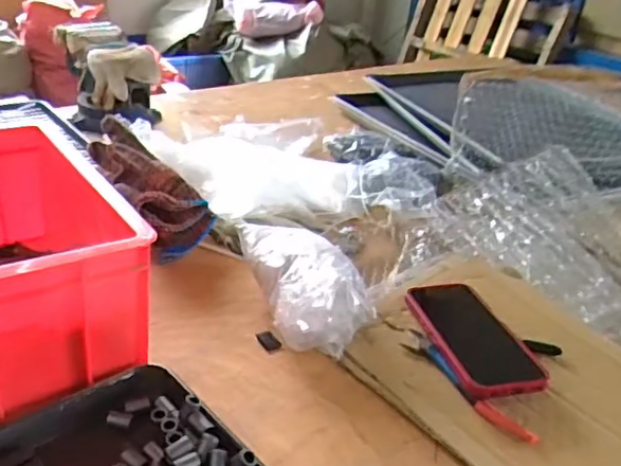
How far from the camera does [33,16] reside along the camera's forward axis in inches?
87.54

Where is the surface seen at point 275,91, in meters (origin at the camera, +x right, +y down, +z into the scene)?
(-0.082, -0.329, 1.420)

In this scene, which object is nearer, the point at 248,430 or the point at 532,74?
the point at 248,430

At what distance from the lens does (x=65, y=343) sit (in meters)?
0.48

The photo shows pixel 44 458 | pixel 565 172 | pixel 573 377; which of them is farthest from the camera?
pixel 565 172

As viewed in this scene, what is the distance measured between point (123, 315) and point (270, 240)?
198 mm

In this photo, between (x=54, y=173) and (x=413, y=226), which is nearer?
(x=54, y=173)

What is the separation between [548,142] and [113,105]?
71.6 centimetres

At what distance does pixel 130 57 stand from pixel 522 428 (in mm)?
849

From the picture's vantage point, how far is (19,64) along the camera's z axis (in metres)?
2.23

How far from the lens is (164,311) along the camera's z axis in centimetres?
62.6

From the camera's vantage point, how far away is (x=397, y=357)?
1.976 feet

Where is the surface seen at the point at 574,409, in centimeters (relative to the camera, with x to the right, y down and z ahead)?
(23.9, 15.9, 56.1)

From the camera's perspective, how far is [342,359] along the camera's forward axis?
0.60m

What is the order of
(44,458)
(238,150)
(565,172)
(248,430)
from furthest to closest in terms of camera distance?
(238,150), (565,172), (248,430), (44,458)

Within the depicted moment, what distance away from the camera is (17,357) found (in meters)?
0.46

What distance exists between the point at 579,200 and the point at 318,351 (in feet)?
1.45

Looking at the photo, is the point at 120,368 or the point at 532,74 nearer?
the point at 120,368

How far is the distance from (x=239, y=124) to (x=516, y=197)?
0.52m

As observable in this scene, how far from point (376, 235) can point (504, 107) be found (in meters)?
0.26

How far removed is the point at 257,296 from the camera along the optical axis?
661 mm

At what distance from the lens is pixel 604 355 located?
64.3 centimetres

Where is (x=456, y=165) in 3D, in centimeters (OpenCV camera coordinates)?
(22.5, -10.4, 95.2)
